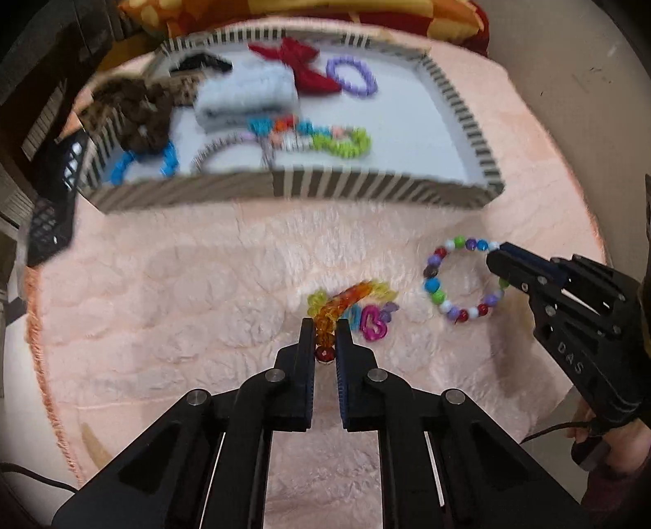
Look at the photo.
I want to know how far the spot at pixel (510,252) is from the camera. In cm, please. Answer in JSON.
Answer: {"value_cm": 13.6}
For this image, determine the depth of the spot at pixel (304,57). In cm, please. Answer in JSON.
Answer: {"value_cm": 20.1}
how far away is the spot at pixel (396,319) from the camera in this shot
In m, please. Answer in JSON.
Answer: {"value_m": 0.156}
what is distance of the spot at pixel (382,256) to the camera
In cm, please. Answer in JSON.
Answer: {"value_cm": 16.7}
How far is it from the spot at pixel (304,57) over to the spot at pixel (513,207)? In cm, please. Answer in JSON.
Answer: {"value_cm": 27.3}
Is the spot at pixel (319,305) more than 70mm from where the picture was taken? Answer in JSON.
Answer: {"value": true}
